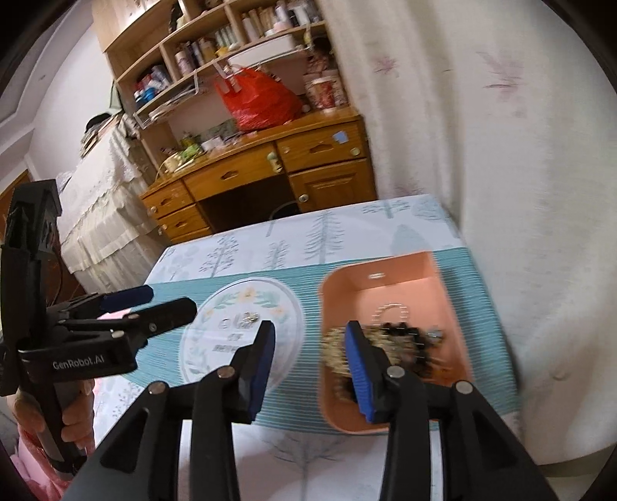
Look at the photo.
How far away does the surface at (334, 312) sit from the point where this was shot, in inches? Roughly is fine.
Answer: It's 10 inches away.
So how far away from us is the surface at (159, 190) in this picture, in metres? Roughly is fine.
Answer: About 1.00 metres.
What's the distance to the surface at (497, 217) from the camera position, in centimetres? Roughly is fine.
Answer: I'd estimate 18 centimetres.
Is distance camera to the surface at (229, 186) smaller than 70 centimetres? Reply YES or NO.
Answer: NO
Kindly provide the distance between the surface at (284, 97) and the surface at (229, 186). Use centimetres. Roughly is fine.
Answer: Somewhere around 49 centimetres.
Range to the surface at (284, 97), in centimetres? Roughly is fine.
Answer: 87 centimetres or so.
